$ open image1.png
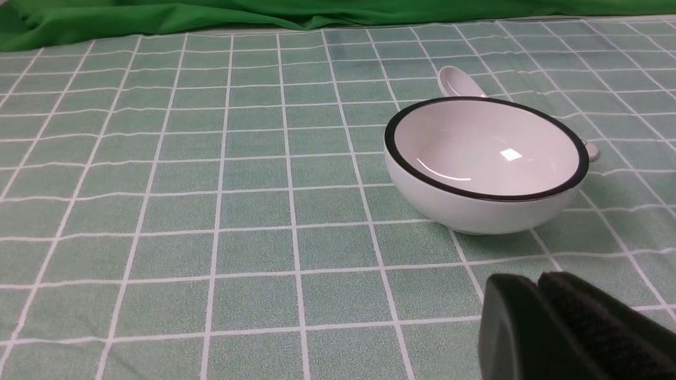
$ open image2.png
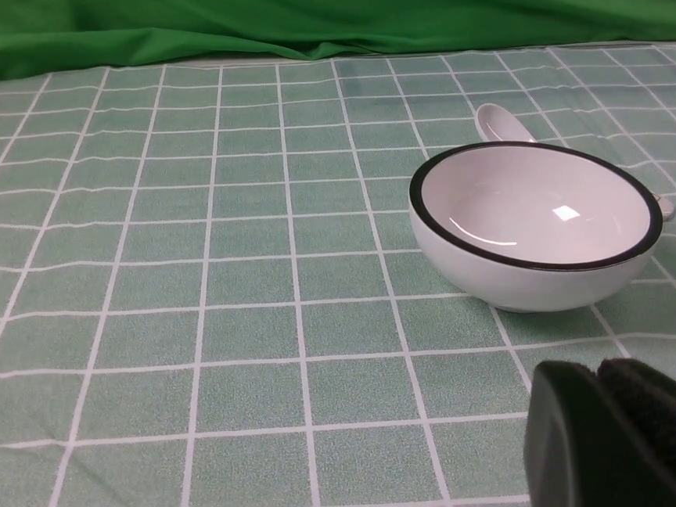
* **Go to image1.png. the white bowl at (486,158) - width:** 10.6 centimetres
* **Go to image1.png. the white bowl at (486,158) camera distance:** 36.4 centimetres
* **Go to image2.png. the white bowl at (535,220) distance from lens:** 36.3 centimetres
